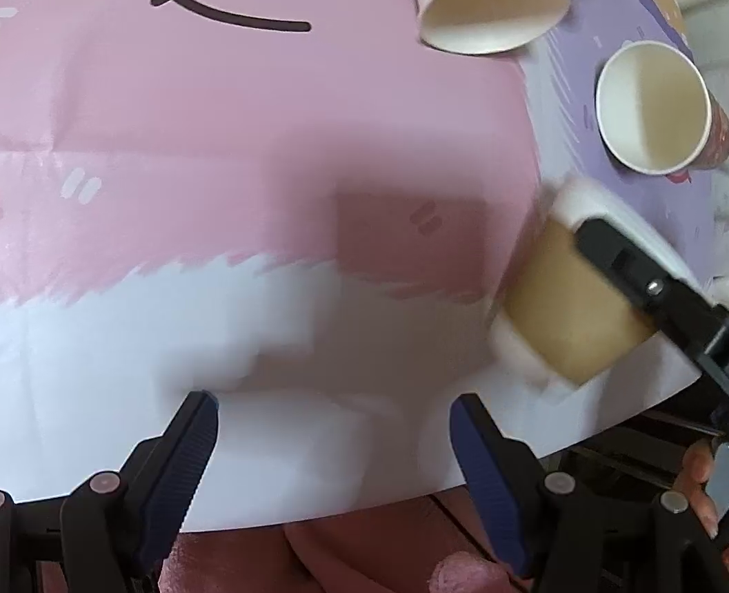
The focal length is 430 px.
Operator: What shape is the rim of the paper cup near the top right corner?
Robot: Round
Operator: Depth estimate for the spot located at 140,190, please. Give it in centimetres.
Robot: 13.9 centimetres
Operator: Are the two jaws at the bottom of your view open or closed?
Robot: Open
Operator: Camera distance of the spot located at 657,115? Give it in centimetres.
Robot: 22.4 centimetres
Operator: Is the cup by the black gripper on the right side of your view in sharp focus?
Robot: No, it looks blurred, with soft, smeared edges.
